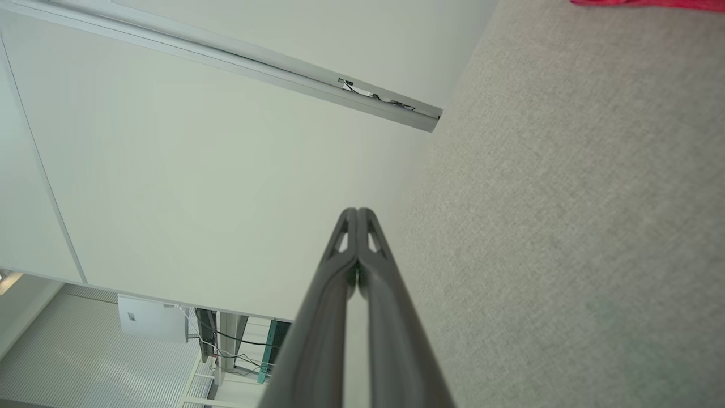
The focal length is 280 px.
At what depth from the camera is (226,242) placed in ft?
3.148

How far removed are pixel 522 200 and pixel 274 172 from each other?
2.295 ft

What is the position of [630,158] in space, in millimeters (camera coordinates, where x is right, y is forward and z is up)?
(133, 131, 20)

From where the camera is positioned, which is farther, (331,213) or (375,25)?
(331,213)

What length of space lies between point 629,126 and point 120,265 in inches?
55.68

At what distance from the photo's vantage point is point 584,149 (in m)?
0.156

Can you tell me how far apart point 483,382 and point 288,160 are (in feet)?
2.243

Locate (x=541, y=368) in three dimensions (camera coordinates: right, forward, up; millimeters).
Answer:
(101, 150, -95)

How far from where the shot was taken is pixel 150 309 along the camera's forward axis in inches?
46.97

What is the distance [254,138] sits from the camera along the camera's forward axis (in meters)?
0.724

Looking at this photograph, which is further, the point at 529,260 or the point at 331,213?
the point at 331,213

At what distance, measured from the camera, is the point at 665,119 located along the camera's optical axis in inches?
4.74

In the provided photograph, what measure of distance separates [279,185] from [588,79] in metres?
0.753

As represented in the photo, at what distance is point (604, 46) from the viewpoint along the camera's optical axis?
15.8 centimetres

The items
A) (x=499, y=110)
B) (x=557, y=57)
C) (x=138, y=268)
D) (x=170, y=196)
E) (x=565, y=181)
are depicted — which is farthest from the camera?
(x=138, y=268)

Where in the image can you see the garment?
(652,3)

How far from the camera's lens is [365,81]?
63.7 cm

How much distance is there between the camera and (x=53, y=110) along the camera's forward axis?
26.15 inches
